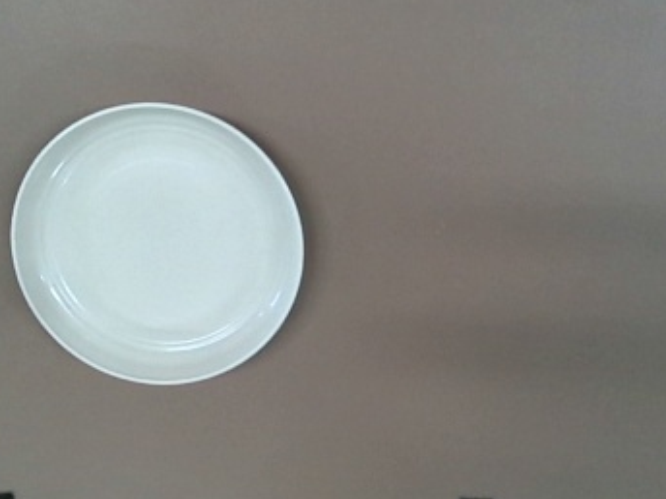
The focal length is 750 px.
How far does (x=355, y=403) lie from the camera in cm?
56.6

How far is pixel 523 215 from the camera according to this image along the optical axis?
1.729ft

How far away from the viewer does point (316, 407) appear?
0.57 metres

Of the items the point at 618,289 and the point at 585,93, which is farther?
the point at 618,289

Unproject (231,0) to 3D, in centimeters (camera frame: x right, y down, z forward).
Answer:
(-6.6, -16.1, 48.1)

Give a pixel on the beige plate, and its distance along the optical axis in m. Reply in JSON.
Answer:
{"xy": [157, 242], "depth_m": 0.521}

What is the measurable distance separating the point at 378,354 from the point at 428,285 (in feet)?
0.21

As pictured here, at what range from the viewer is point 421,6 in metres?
0.49

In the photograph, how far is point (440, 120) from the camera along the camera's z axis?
0.51 m

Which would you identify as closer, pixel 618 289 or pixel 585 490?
pixel 618 289

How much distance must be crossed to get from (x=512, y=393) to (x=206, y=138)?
11.50 inches

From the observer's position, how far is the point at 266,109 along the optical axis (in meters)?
0.50

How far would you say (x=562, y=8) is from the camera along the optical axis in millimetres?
489

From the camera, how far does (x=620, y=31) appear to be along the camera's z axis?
1.620ft

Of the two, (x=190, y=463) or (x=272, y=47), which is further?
(x=190, y=463)

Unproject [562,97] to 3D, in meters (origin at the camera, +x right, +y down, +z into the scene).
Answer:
(0.152, -0.101, 0.505)

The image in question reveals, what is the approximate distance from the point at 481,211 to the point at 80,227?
28.0 cm
